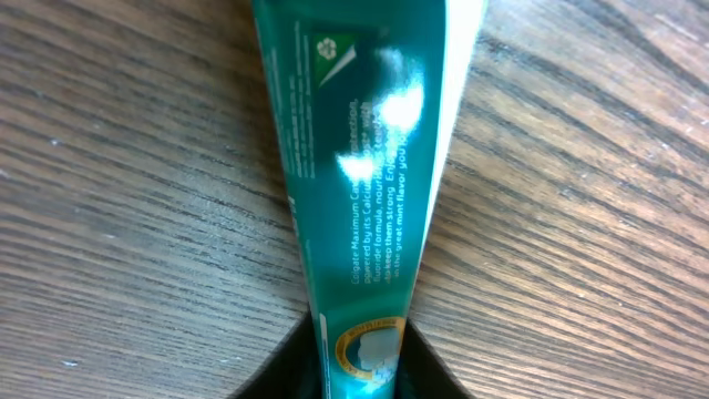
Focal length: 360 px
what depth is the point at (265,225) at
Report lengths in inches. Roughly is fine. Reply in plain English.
In this image, the depth of the point at (265,225) is roughly 3 in.
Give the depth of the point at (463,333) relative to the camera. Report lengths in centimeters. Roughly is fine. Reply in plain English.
Measured from the camera, the point at (463,333) is 10 cm away.
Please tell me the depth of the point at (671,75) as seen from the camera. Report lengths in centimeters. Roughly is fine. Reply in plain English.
From the lens, the point at (671,75) is about 6 cm away.
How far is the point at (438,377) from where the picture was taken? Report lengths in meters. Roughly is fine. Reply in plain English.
The camera is separated from the point at (438,377) by 0.06 m.
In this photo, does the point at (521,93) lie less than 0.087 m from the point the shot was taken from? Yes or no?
yes
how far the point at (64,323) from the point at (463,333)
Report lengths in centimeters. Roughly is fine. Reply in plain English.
Measured point to point, the point at (64,323) and the point at (463,333) are 11 cm apart.
